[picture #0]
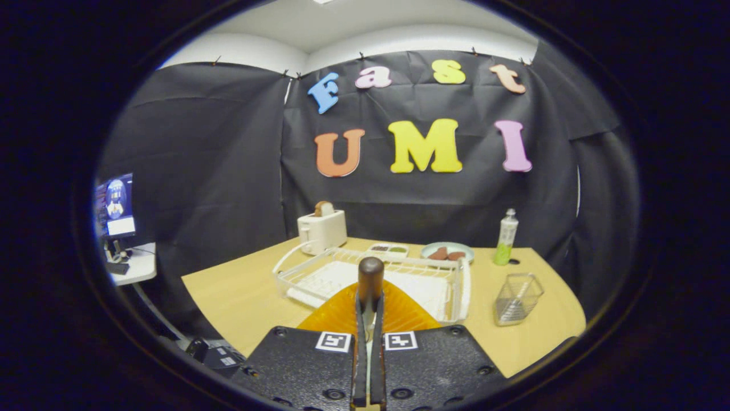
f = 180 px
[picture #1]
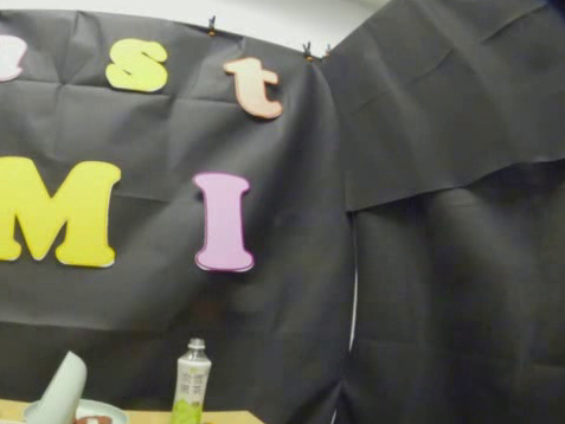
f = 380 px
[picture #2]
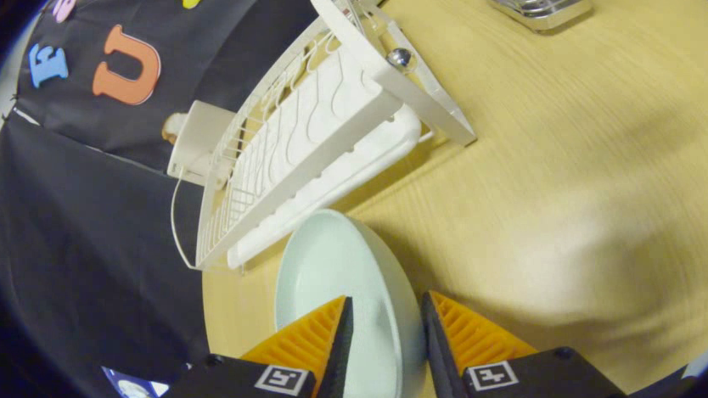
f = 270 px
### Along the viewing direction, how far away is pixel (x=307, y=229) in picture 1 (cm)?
It's about 114.2 centimetres away.

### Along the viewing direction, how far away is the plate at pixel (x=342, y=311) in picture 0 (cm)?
About 9.5 centimetres.

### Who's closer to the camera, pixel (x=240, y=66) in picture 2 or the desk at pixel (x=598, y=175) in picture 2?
It's the desk at pixel (x=598, y=175) in picture 2.

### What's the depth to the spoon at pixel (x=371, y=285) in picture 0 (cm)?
10.2 centimetres or so.

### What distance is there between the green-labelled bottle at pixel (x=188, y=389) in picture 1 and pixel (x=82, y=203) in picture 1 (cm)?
Estimated: 57.2 centimetres.

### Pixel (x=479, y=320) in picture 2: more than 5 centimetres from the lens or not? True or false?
True.

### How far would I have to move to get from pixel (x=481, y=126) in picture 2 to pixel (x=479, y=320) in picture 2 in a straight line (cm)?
12.8 centimetres or so.

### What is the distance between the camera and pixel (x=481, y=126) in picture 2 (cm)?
It's roughly 15.2 centimetres from the lens.

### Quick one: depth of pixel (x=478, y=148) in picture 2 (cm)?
It's 15.0 centimetres away.

